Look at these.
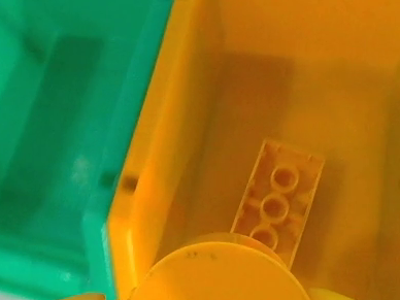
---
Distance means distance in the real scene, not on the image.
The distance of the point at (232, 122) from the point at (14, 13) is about 0.14 m.
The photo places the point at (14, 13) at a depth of 0.23 m.
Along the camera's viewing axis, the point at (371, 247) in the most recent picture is 0.20 m out.
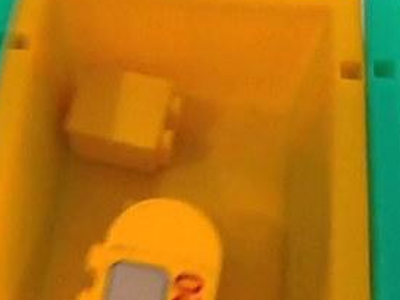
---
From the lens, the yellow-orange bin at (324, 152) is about 0.20 m away.
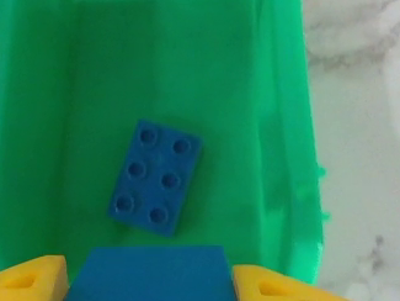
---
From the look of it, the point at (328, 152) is 0.24 m from the camera.
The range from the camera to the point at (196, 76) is 0.25 m.
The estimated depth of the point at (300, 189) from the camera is 0.17 m.
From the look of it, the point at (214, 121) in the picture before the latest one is 0.27 m from the camera.
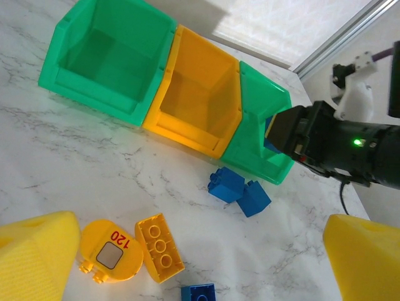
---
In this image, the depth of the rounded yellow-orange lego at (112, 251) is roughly 0.22 m.
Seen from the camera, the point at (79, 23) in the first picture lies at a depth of 0.27 m.
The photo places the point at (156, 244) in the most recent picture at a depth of 0.27 m.
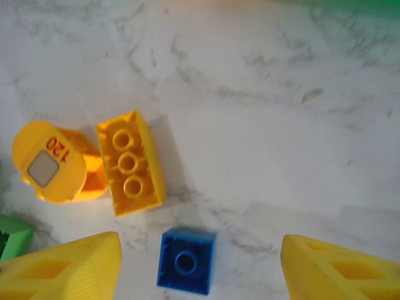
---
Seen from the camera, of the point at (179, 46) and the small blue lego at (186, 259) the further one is the point at (179, 46).
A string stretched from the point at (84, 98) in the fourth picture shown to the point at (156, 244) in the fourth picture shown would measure 0.19 m.
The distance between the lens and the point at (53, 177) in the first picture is 0.24 m.
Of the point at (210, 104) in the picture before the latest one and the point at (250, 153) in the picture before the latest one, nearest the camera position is the point at (250, 153) in the picture before the latest one.
